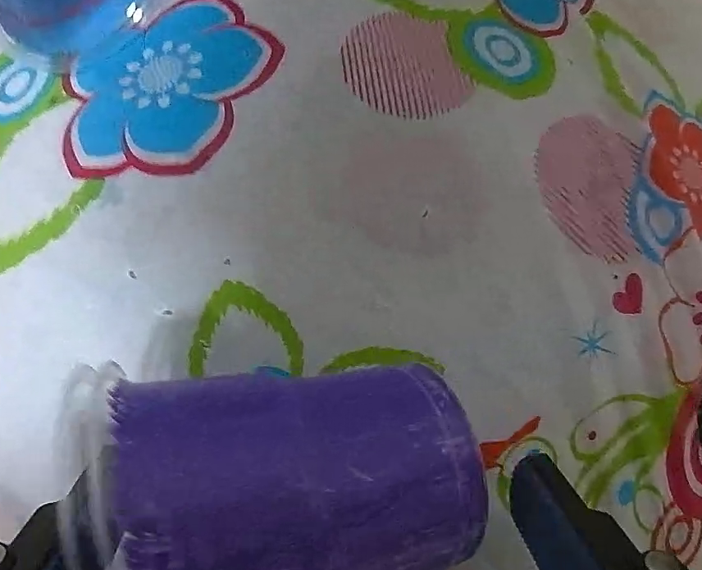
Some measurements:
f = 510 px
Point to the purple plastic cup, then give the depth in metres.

(291, 503), 0.082 m

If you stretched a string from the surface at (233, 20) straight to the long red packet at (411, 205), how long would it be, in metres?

Not in this picture.

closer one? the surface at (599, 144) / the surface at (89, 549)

The surface at (89, 549).

